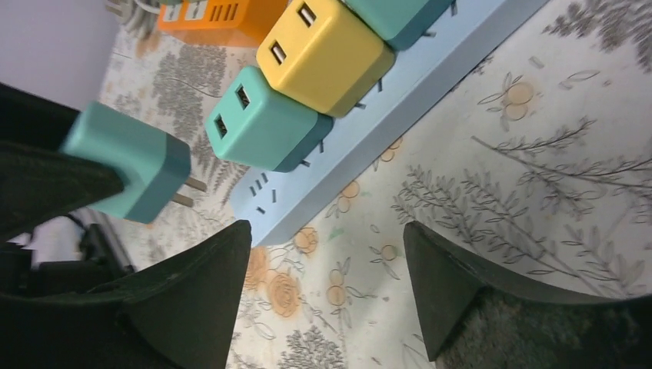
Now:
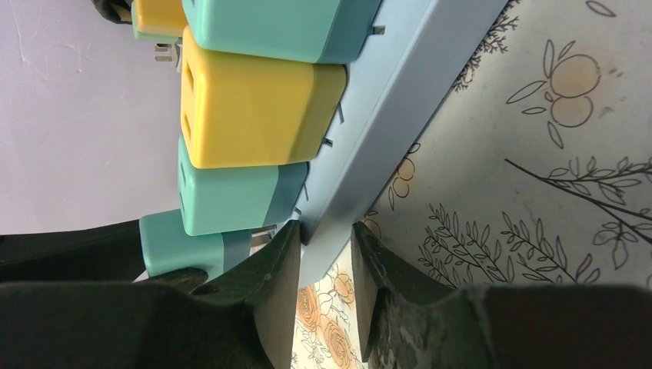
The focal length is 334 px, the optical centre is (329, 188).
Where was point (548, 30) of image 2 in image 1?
[509, 67]
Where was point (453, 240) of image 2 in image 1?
[424, 189]
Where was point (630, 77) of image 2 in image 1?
[546, 98]
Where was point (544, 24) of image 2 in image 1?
[507, 64]
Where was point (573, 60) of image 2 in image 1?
[520, 85]
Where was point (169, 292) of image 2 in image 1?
on the gripper
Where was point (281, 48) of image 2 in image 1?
[372, 18]
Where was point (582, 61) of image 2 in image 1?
[524, 86]
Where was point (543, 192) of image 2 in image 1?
[492, 156]
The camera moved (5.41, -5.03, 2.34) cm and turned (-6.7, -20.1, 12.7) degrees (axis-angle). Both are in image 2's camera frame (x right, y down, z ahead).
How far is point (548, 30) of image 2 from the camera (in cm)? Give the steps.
In image 1: (509, 67)
Lens distortion: small
Corrected for the turn = (509, 67) rotated by (6.7, 20.1, -12.7) degrees = (672, -96)
Parallax in y = -96 − 30 = -126 px
Pixels from centre = -96 − 188 = -284 px
Depth = (focal length × move down − pixels from centre × move ahead) / parallax = (334 × (-5.03) − (-284) × 2.34) / (-126) = (-1680.02 − (-664.56)) / (-126) = -1015.46 / (-126) = 8.1 cm
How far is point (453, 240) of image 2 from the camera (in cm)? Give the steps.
In image 1: (424, 189)
Lens distortion: small
Corrected for the turn = (424, 189) rotated by (6.7, 20.1, -12.7) degrees = (565, 106)
Parallax in y = 106 − 240 = -134 px
Pixels from centre = 106 − 188 = -82 px
Depth = (focal length × move down − pixels from centre × move ahead) / parallax = (334 × (-5.03) − (-82) × 2.34) / (-134) = (-1680.02 − (-191.88)) / (-134) = -1488.14 / (-134) = 11.1 cm
